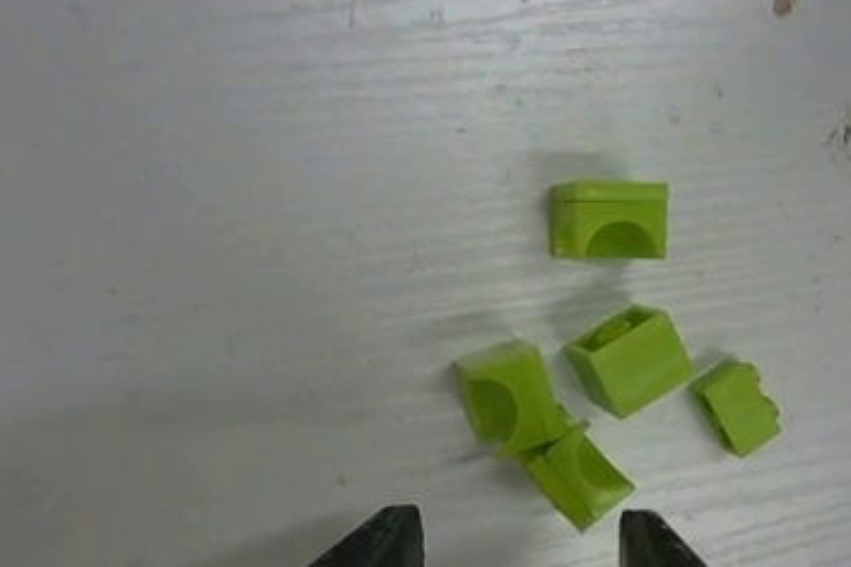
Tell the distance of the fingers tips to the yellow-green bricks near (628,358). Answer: About 3.4 centimeters.
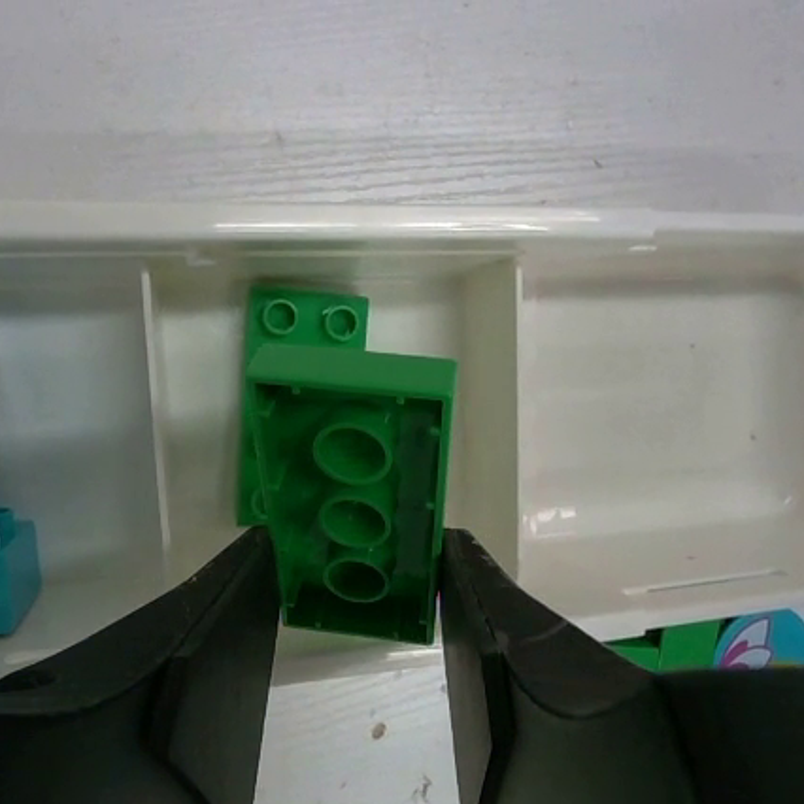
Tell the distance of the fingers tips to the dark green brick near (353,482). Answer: About 2.9 centimeters.
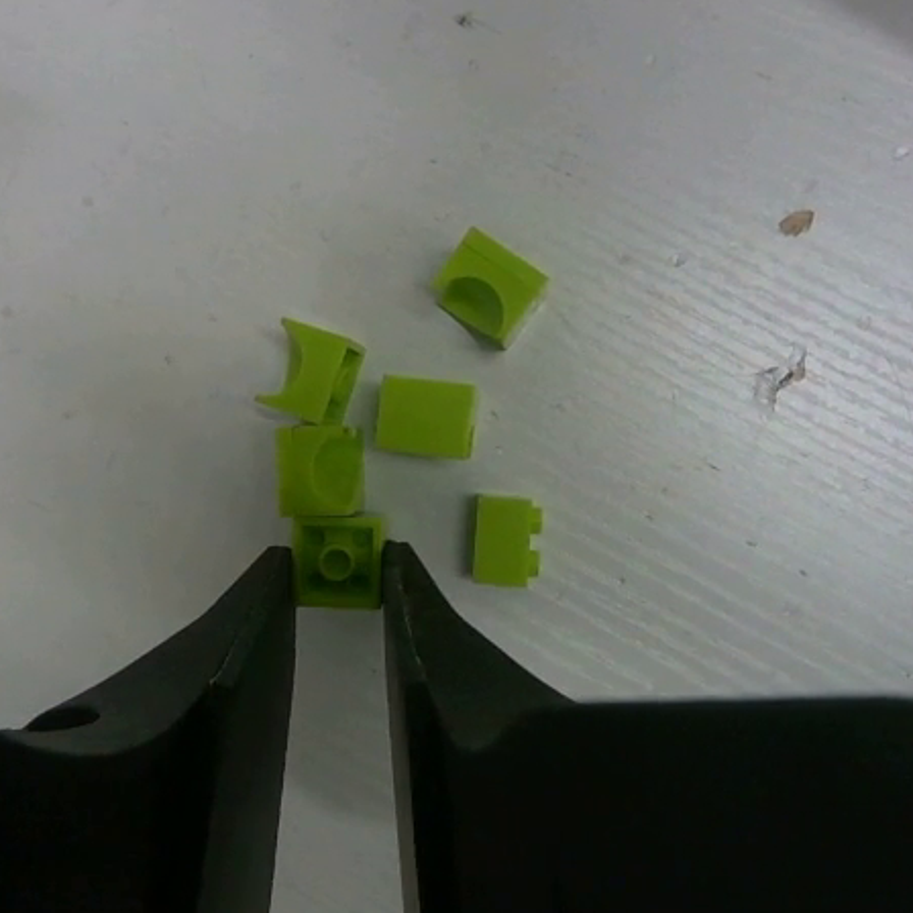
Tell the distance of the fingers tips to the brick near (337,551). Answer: About 0.5 centimeters.
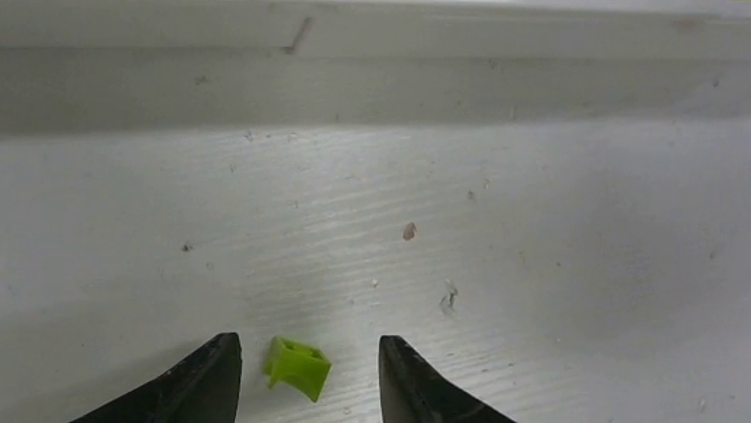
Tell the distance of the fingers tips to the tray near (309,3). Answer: About 8.3 centimeters.
